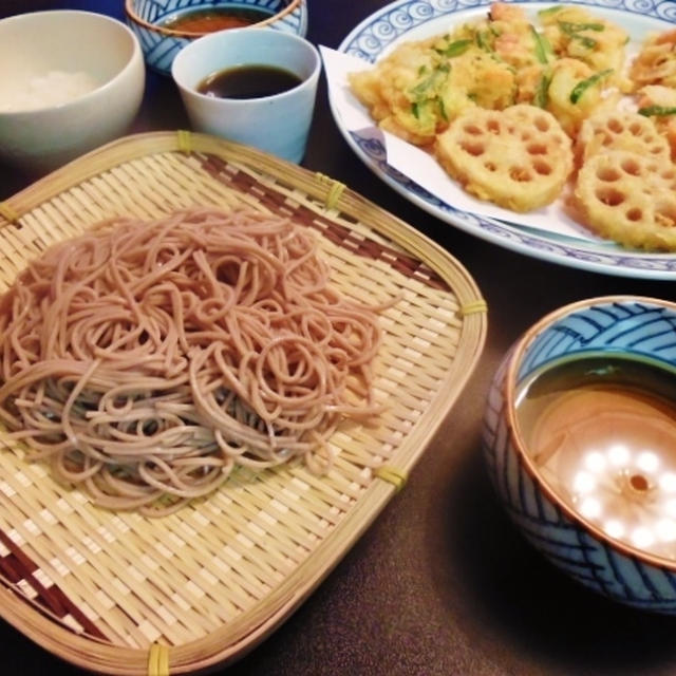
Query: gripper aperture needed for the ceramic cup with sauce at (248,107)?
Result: 7.9 cm
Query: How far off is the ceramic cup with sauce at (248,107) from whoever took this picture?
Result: 56.6 cm, roughly.
